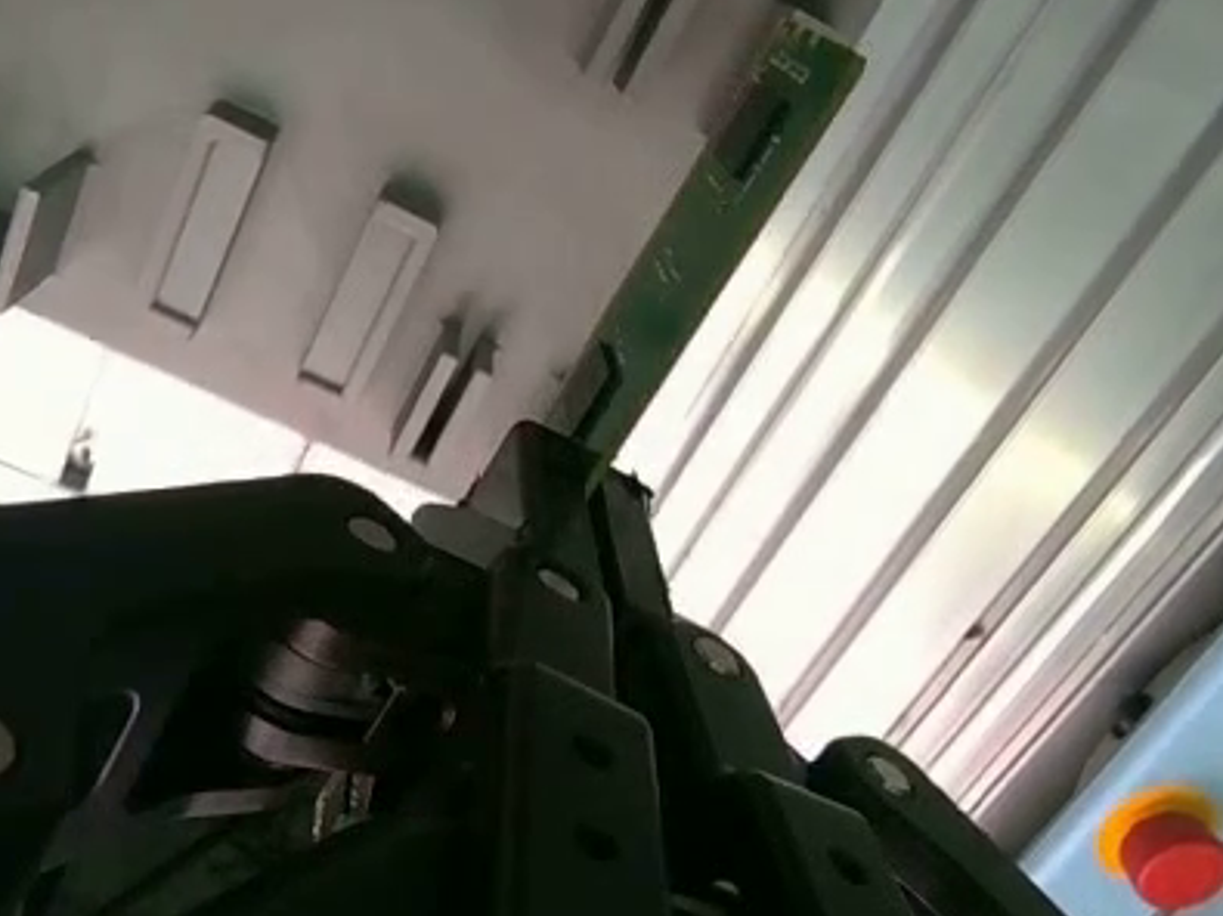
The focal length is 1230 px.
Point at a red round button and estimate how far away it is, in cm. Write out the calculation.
Pixel: (1178, 864)
Opposite edges: (1151, 818), (1200, 901)
Size in pixels = √((1200 - 1151)² + (901 - 818)²) = 96 px
Actual size ≈ 2.8 cm
Distance = focal length · actual size / size in pixels = 1230 · 2.8 / 96 = 35.9 cm
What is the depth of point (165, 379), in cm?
35.4
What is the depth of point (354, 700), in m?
0.112
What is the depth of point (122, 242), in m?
0.327
